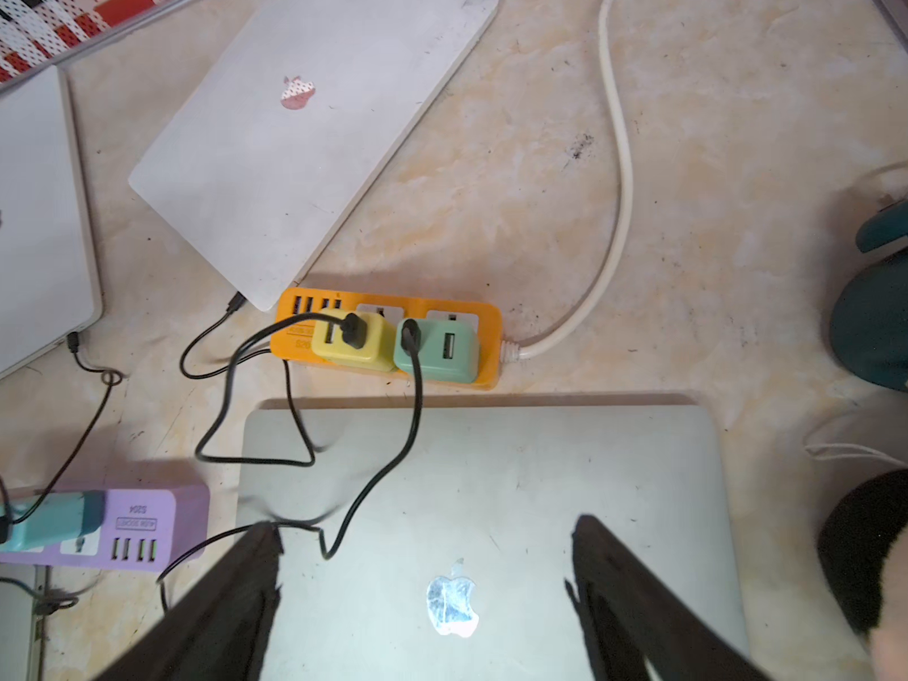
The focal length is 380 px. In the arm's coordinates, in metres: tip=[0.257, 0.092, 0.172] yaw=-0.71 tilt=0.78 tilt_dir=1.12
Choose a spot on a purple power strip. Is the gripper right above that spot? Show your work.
Purple power strip: pixel (153, 521)
Spot straight below the gripper: (481, 494)
Error right in the picture ≈ -0.223 m
Error up in the picture ≈ -0.021 m
Picture right, in the arm's axes = (cos(yaw), sin(yaw)) = (cos(-0.71), sin(-0.71)) = (0.758, -0.652)
Picture up, in the arm's axes = (-sin(yaw), cos(yaw)) = (0.652, 0.758)
Move = error right * picture right + error up * picture up = -0.223 * (0.758, -0.652) + (-0.021) * (0.652, 0.758) = (-0.183, 0.129) m
Target = tip + move = (0.257, 0.092) + (-0.183, 0.129) = (0.074, 0.221) m
Length of the move = sqrt((-0.183)^2 + 0.129^2) = 0.224 m
Lined up (within 0.02 m)? 0.224 >= 0.02, so no
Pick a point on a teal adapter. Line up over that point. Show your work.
Teal adapter: pixel (448, 353)
Spot straight below the gripper: (481, 494)
Error right in the picture ≈ -0.008 m
Error up in the picture ≈ 0.069 m
Picture right, in the arm's axes = (cos(yaw), sin(yaw)) = (cos(-0.71), sin(-0.71)) = (0.758, -0.652)
Picture up, in the arm's axes = (-sin(yaw), cos(yaw)) = (0.652, 0.758)
Move = error right * picture right + error up * picture up = -0.008 * (0.758, -0.652) + 0.069 * (0.652, 0.758) = (0.039, 0.058) m
Target = tip + move = (0.257, 0.092) + (0.039, 0.058) = (0.296, 0.150) m
Length of the move = sqrt(0.039^2 + 0.058^2) = 0.070 m
Lined up before the move (within 0.02 m)? 0.070 >= 0.02, so no
